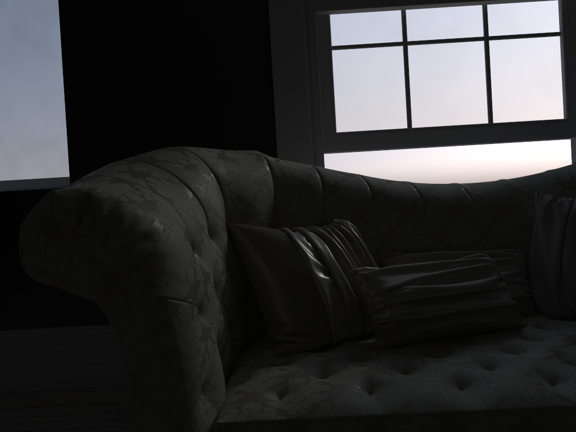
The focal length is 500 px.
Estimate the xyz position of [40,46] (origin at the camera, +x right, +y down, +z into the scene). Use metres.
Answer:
(-1.50, -1.09, 3.03)

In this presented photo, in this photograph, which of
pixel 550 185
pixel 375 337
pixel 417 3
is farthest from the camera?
pixel 417 3

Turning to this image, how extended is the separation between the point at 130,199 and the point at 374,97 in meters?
1.85

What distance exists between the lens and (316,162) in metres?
2.59

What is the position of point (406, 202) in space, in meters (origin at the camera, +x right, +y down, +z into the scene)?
(0.48, -0.09, 2.02)

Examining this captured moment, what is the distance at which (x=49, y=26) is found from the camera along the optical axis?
119 inches

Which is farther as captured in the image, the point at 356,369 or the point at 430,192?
the point at 430,192

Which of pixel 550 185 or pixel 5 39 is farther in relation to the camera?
pixel 5 39

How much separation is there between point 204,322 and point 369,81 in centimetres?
185

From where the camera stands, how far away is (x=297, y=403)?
111cm

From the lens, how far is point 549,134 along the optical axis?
261 centimetres

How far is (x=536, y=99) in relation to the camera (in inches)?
104

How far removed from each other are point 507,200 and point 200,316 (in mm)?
1415

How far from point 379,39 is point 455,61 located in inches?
16.6

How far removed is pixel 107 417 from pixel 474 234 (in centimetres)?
178

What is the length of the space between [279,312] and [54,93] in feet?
7.62

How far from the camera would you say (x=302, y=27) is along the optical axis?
2534 millimetres

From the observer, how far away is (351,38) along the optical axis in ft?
8.67

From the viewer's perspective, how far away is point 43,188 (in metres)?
3.01

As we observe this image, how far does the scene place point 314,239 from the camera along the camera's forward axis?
1.68 metres

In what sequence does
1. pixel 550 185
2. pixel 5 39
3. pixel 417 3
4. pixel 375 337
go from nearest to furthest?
pixel 375 337, pixel 550 185, pixel 417 3, pixel 5 39

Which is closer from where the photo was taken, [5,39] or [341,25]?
[341,25]

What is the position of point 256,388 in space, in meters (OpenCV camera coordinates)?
(-0.08, 0.39, 1.20)
